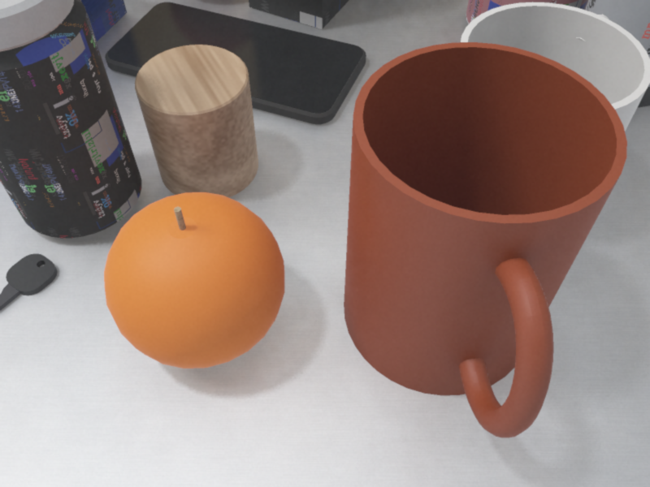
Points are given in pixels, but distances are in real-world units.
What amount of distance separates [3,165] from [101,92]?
2.04 inches

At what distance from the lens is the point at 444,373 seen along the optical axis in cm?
23.8

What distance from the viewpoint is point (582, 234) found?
0.187 metres

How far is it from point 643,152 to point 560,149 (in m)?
0.151

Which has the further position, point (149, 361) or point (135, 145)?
point (135, 145)

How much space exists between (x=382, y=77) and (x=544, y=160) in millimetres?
74

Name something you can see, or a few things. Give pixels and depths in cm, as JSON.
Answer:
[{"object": "mug", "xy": [458, 259], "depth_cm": 18.2}, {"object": "phone", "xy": [267, 51], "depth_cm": 38.6}]

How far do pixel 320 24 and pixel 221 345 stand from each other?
264 millimetres

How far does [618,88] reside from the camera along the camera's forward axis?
0.917 feet

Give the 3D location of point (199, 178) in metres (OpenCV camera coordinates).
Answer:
(-0.062, -0.032, 0.304)

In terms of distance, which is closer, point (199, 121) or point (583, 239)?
point (583, 239)

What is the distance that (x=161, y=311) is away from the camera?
0.707ft

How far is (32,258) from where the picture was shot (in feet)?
0.958

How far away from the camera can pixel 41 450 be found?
0.784 feet

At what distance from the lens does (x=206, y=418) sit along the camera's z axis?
24.7 cm

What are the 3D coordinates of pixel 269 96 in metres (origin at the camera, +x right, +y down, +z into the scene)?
(-0.032, -0.086, 0.359)

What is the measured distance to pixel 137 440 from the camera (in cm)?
24.2

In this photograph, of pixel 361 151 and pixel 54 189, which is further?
pixel 54 189
